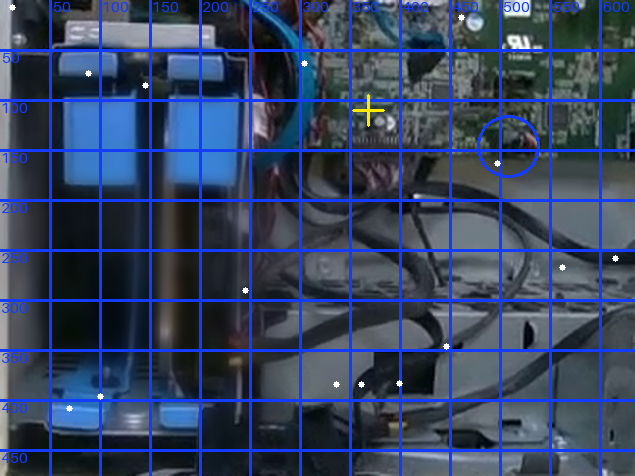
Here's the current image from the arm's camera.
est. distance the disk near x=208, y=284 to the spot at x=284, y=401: 78 millimetres.
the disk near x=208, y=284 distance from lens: 228 millimetres.
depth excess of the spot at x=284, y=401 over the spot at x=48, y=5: 63 millimetres.
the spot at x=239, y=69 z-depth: 222 millimetres.
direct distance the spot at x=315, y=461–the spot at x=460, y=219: 280 millimetres.
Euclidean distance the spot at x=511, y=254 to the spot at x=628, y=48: 115 millimetres.
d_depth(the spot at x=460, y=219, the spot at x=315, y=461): 267 millimetres.
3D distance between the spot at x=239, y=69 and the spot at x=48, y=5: 65 millimetres.
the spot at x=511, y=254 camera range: 400 millimetres.
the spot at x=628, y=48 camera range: 392 millimetres.
